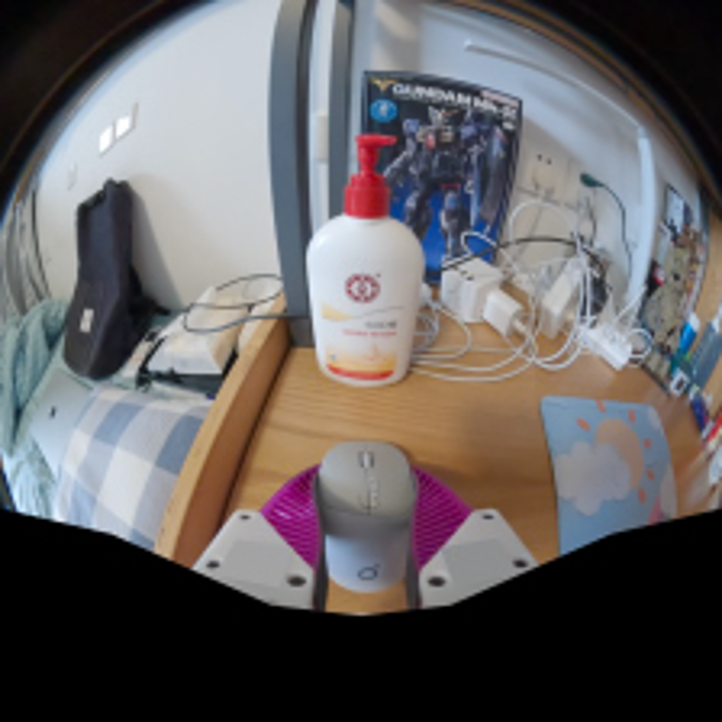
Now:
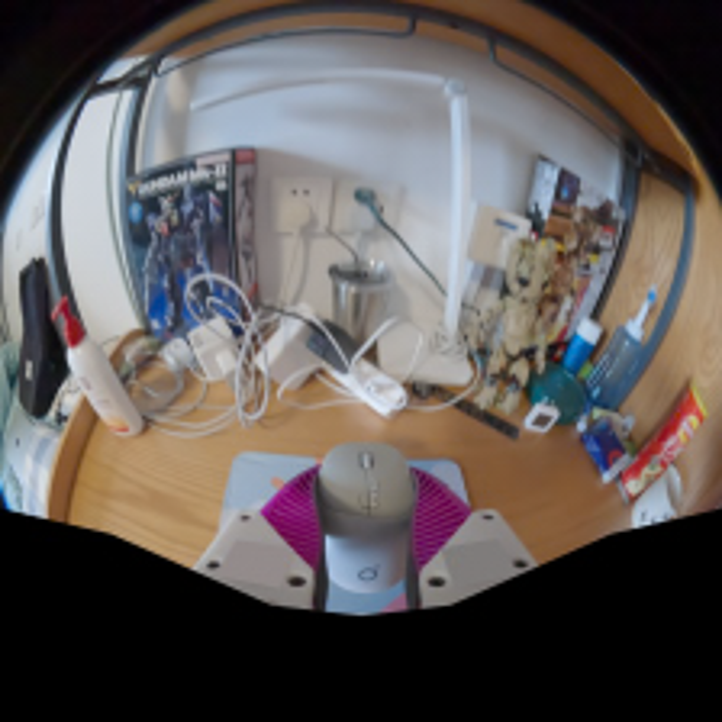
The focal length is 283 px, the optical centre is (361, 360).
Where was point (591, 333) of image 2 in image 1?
[695, 324]
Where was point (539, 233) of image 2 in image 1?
[675, 242]
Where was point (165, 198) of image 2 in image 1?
[439, 110]
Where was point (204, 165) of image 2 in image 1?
[491, 100]
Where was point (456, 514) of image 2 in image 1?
on the gripper
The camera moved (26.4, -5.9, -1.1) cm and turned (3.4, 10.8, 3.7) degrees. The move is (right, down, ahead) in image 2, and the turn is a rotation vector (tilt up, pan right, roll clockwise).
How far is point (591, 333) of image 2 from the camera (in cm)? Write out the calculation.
In image 1: (695, 324)
Lens distortion: too large to triangulate
Depth by eye ≈ 33.2 cm
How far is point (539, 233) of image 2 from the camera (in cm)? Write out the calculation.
In image 1: (675, 242)
Lens distortion: too large to triangulate
Depth by eye ≈ 29.5 cm
